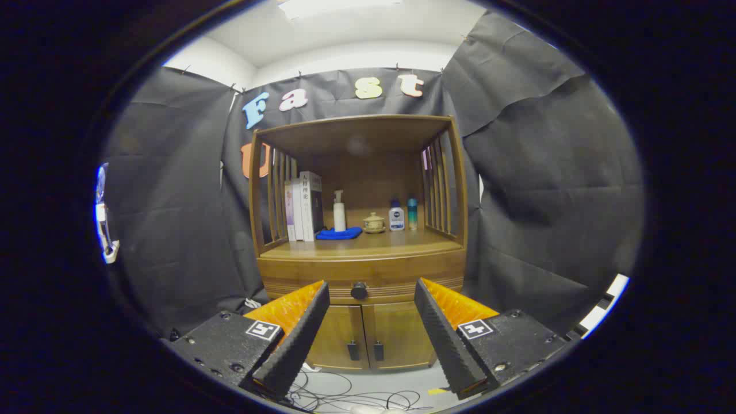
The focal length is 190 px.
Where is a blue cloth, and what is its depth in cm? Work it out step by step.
Position in the image: (328, 234)
Edge pixels: (317, 234), (361, 232)
Size in the image = √((361 - 317)² + (234 - 232)²) = 44 px
Actual size ≈ 15.8 cm
Depth = focal length × actual size / size in the image = 190 × 15.8 / 44 = 68.2 cm
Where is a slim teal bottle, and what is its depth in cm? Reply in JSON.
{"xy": [412, 200], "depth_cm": 71.5}
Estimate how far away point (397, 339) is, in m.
0.399
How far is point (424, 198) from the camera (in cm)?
74.0
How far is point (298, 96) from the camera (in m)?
1.051
